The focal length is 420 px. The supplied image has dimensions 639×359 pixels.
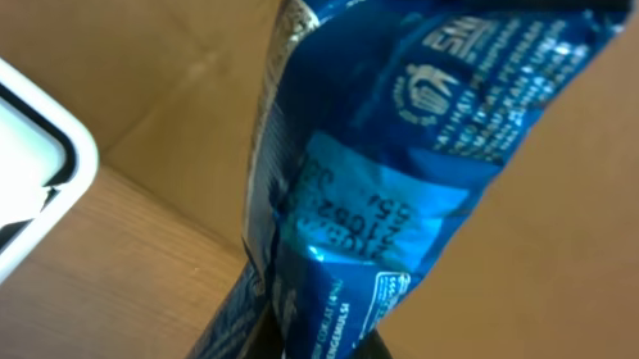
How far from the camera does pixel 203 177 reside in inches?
11.92

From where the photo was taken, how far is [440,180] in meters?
0.056

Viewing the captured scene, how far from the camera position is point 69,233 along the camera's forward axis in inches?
9.87

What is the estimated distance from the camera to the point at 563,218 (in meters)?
0.300

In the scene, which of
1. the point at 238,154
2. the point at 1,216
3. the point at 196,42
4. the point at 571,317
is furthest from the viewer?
the point at 571,317

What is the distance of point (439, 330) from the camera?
42.1 cm

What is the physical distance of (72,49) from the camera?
24.0 centimetres

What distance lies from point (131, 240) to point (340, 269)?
0.838 ft

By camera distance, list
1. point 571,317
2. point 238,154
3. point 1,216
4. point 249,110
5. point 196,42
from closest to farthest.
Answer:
point 1,216 < point 196,42 < point 249,110 < point 238,154 < point 571,317

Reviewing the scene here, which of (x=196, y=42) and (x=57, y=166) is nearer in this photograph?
(x=57, y=166)

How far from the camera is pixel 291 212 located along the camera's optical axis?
0.207 ft

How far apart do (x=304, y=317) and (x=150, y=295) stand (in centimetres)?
24.3

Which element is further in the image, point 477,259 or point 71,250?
point 477,259

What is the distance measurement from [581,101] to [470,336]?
0.280 meters

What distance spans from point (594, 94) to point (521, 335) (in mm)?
281

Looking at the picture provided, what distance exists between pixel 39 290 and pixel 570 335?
44.8 cm

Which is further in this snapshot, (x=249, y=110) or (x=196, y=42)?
(x=249, y=110)

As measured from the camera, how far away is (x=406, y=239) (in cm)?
6.0

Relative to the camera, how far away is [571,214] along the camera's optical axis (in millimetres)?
297

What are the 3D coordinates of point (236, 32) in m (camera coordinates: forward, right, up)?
(0.225, -0.045, 0.081)

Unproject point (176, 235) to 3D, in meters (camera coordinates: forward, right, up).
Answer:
(0.309, -0.106, -0.041)

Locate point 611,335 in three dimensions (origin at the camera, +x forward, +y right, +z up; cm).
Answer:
(40.6, 28.0, -14.9)

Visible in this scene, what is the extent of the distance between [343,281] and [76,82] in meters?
0.261
